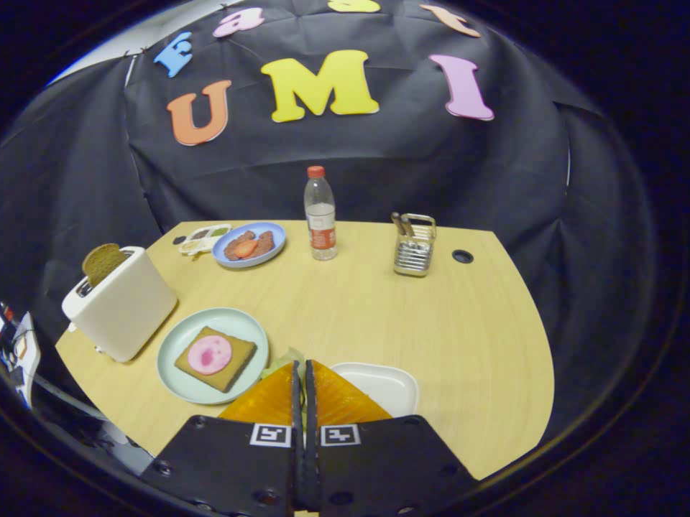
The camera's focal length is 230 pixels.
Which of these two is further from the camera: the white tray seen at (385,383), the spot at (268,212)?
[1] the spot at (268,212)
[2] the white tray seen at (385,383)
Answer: 1
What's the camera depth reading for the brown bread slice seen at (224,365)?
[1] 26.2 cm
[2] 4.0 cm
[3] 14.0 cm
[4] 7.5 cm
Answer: 1
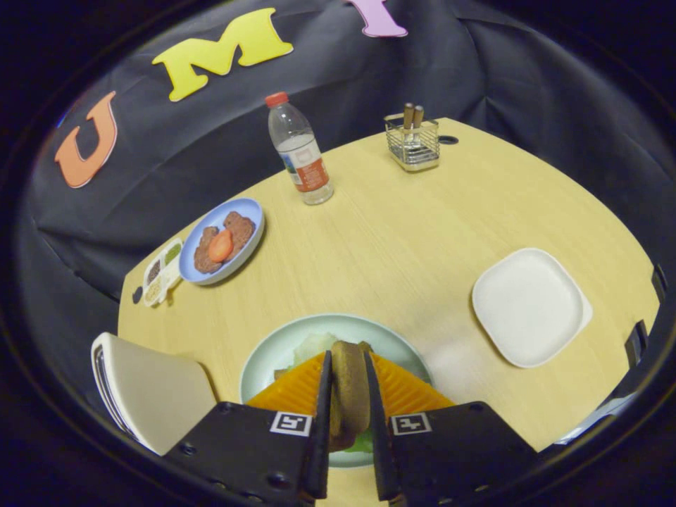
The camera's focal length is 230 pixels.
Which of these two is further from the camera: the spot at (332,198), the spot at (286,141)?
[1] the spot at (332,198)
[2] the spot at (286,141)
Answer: 1
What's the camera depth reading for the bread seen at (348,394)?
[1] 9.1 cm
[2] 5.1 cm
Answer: 1
